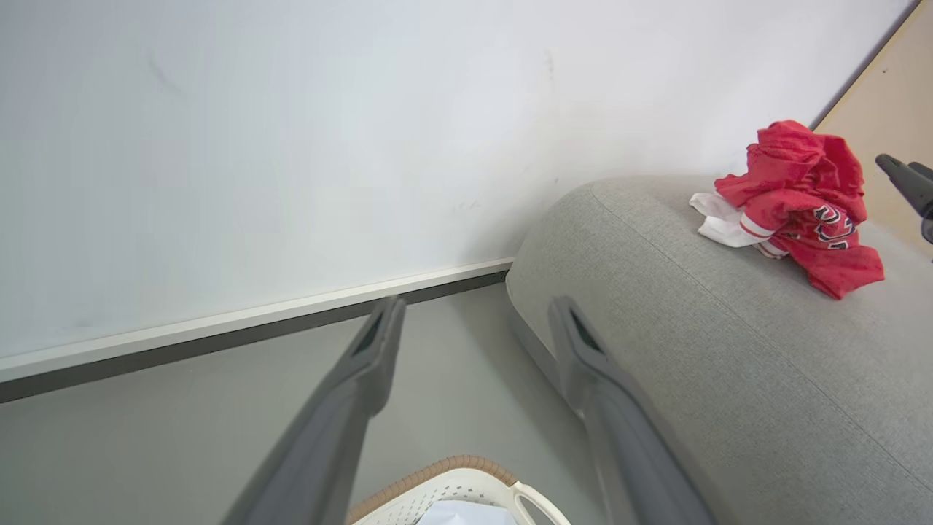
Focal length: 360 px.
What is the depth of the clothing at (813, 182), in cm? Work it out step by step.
Real span ≈ 14.4 cm
Edges: (778, 258), (836, 135)
Span in the image = √((836 - 778)² + (258 - 135)²) = 136 px
Depth = focal length × real span / span in the image = 360 × 14.4 / 136 = 38.1 cm
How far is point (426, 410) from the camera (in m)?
0.54
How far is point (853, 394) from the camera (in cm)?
31.8
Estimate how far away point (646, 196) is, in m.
0.49
